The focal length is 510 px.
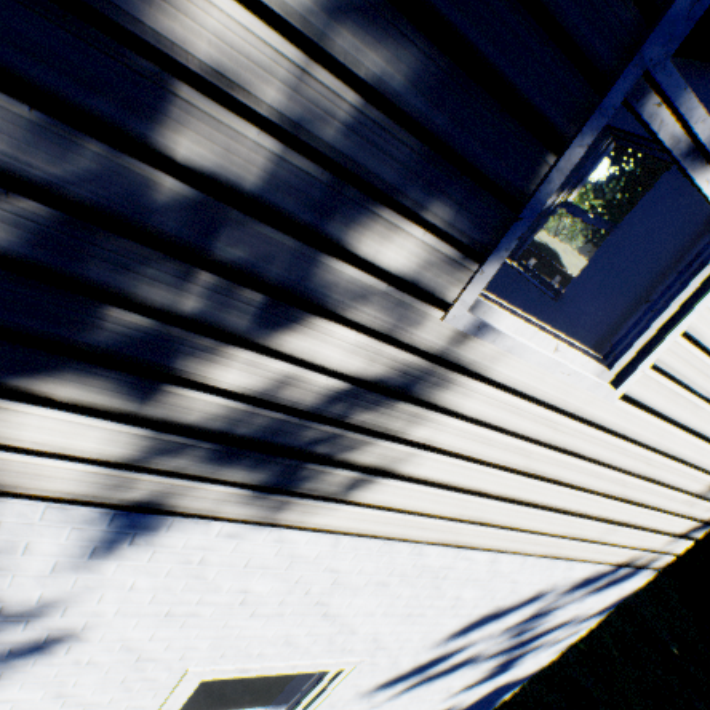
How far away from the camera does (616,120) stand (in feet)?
16.1

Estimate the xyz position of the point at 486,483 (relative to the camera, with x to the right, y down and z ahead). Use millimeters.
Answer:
(571, 562, 2154)

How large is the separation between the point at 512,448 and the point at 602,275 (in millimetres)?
3049

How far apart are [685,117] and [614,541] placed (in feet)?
8.03

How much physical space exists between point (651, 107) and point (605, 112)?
21cm

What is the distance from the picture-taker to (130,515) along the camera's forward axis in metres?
1.59

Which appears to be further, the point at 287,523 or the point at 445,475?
the point at 445,475

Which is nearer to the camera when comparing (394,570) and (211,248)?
(211,248)

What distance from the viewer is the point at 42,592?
165cm

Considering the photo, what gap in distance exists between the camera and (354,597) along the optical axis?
2329 mm

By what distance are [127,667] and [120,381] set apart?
4.78 ft

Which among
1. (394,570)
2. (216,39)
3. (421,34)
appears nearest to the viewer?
(216,39)

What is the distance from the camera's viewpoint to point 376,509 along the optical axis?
6.54ft

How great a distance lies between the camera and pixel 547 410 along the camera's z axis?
1998 millimetres

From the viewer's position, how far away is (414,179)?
1.28 meters

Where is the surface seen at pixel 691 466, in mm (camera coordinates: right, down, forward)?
(1858, 621, 2733)

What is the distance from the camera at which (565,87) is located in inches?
50.4

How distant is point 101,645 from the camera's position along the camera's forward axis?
6.24ft

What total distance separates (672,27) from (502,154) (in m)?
0.48

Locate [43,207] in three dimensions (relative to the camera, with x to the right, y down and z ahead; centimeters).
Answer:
(-62, -29, 106)

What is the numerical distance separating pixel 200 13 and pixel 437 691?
13.2 feet

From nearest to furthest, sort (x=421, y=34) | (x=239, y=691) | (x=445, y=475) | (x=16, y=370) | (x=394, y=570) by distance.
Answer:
1. (x=421, y=34)
2. (x=16, y=370)
3. (x=445, y=475)
4. (x=394, y=570)
5. (x=239, y=691)

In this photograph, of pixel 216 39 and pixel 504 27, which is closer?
pixel 216 39
